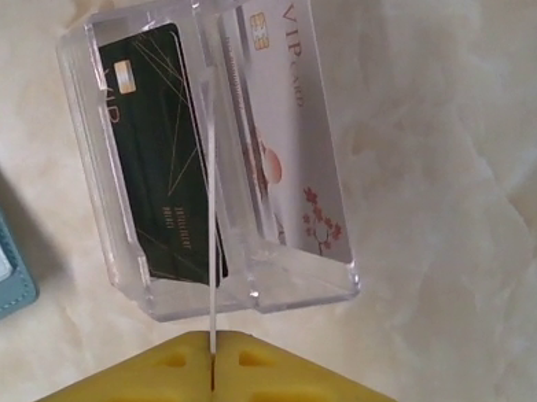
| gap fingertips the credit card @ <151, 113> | 10.5 cm |
